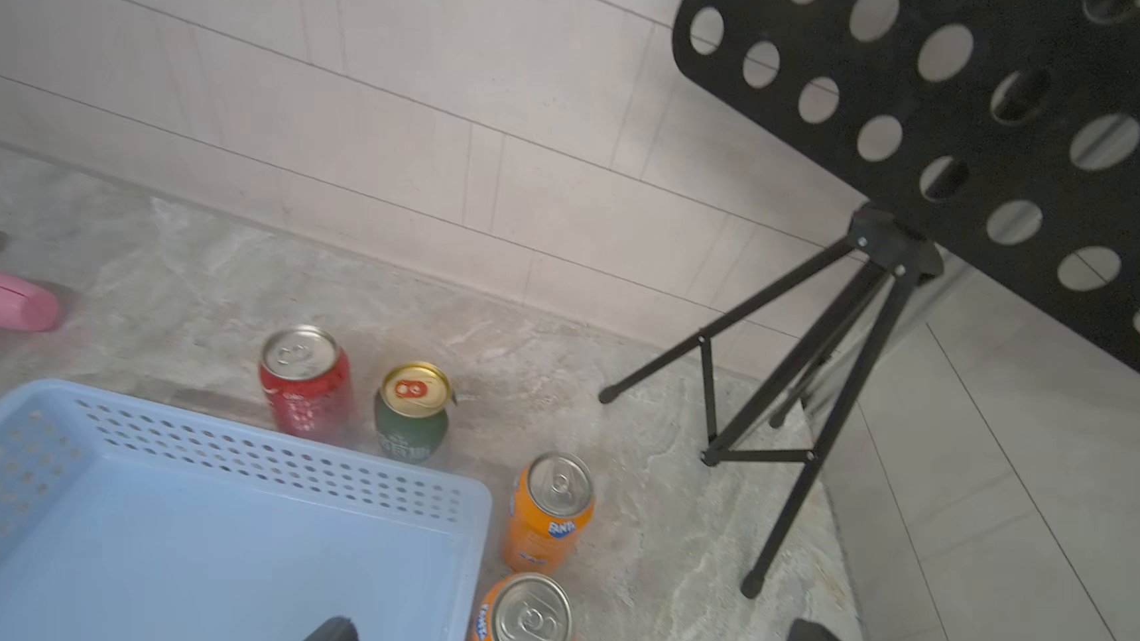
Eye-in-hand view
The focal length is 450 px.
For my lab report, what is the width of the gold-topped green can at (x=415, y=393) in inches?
2.3 inches.
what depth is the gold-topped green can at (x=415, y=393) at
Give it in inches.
14.2 inches.
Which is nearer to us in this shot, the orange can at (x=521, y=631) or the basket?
The orange can.
